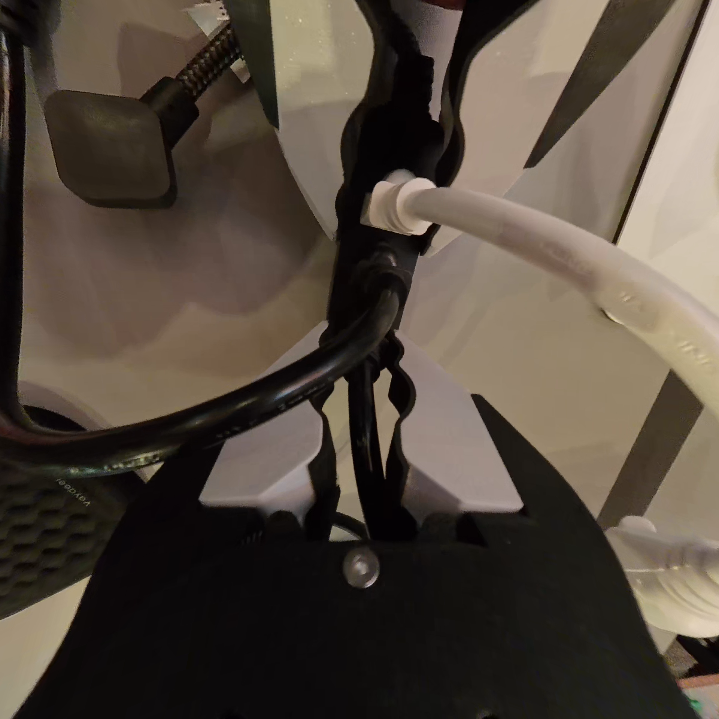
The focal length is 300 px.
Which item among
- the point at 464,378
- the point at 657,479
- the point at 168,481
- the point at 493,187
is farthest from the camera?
the point at 657,479

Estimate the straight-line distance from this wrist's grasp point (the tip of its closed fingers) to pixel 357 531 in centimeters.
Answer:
17.1

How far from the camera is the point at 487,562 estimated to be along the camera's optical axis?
0.051 meters

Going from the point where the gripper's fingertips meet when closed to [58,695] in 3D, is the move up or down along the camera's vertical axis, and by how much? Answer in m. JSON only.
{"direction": "down", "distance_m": 0.059}

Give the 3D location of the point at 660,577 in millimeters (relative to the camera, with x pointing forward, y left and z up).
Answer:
(79, -79, -57)

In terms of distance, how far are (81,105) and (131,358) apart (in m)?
0.118

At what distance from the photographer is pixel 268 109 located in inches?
3.59

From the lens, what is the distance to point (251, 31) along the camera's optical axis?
0.075 metres

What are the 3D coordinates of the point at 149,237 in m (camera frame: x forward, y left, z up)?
(0.153, 0.107, 0.062)

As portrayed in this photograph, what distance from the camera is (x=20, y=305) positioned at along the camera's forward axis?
0.328 ft

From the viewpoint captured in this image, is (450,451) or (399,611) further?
(450,451)

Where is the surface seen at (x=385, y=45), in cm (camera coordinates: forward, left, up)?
(7.8, -0.7, 8.2)

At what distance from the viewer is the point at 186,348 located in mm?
175

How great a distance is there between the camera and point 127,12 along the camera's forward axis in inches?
4.84

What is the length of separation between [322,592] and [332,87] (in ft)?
0.385

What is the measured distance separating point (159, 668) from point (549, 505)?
0.071 metres

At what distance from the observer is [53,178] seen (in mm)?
139

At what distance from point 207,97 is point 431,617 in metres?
0.197

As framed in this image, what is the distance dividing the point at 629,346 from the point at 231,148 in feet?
0.894

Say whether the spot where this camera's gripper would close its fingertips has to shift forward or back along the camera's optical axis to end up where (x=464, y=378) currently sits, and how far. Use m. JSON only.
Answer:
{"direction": "forward", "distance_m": 0.051}

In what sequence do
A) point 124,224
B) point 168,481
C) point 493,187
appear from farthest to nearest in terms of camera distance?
point 124,224 → point 493,187 → point 168,481

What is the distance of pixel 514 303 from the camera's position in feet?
0.619

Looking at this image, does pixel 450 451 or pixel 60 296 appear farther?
pixel 60 296

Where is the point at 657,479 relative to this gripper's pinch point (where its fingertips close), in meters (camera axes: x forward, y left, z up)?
(0.109, -0.258, -0.119)

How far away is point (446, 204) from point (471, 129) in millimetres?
36

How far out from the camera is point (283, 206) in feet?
0.508
